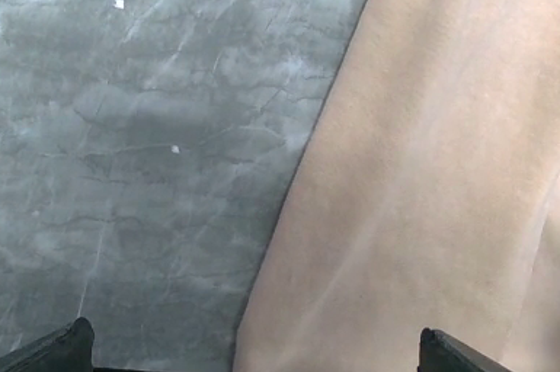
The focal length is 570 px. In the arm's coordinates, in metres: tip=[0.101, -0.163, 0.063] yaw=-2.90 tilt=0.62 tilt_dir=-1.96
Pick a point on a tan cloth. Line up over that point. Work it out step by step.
Tan cloth: pixel (518, 183)
Where the gripper would land: (196, 263)
Error right in the image ≈ 0.134 m
Error up in the image ≈ 0.018 m
Image right, in the arm's axes = (cos(yaw), sin(yaw)) = (cos(-2.90), sin(-2.90)) = (-0.971, -0.239)
Image up, in the arm's axes = (-sin(yaw), cos(yaw)) = (0.239, -0.971)
Move = error right * image right + error up * image up = 0.134 * (-0.971, -0.239) + 0.018 * (0.239, -0.971) = (-0.126, -0.050) m
Goal = tip + move = (0.101, -0.163) + (-0.126, -0.050) = (-0.025, -0.213) m
Distance to move = sqrt((-0.126)^2 + (-0.050)^2) = 0.136 m
Lined up before the move (within 0.02 m)? 0.136 >= 0.02, so no
